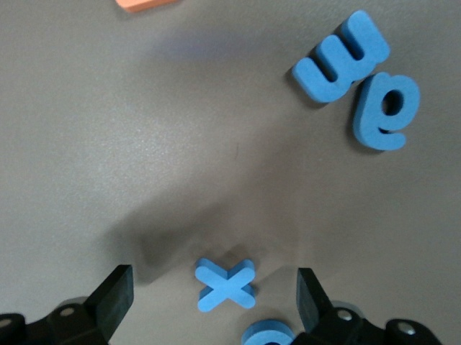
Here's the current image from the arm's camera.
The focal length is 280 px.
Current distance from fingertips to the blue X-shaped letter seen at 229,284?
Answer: 0.8 in.
